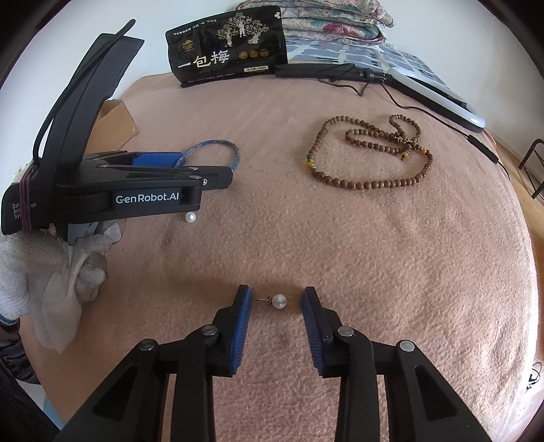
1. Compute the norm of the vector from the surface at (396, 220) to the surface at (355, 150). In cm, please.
Approximately 8.3 cm.
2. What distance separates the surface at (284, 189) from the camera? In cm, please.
Approximately 16.2 cm.
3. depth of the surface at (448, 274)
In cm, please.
Approximately 11.5 cm.
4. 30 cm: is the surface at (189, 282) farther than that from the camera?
No.
